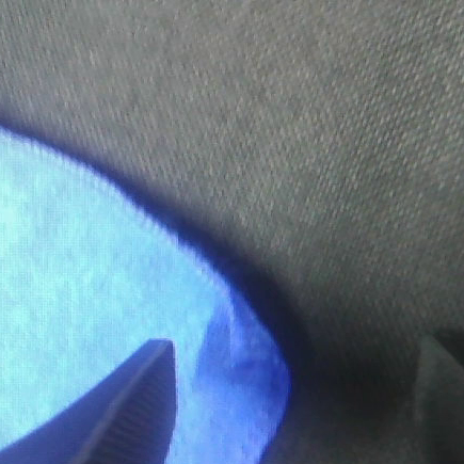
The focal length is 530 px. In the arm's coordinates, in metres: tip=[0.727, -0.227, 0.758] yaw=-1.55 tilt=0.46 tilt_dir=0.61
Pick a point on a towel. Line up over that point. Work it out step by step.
Towel: pixel (67, 276)
Where the gripper would land: (300, 371)
Error right in the image ≈ -0.063 m
Error up in the image ≈ 0.021 m
Image right, in the arm's axes = (cos(yaw), sin(yaw)) = (cos(-1.55), sin(-1.55)) = (0.021, -1.000)
Image up, in the arm's axes = (-sin(yaw), cos(yaw)) = (1.000, 0.021)
Move = error right × image right + error up × image up = -0.063 × (0.021, -1.000) + 0.021 × (1.000, 0.021) = (0.020, 0.063) m
Goal = tip + move = (0.727, -0.227) + (0.020, 0.063) = (0.747, -0.164) m
Distance to move = √(0.020² + 0.063²) = 0.066 m
Already lined up (within 0.02 m)? 0.066 ≥ 0.02, so no
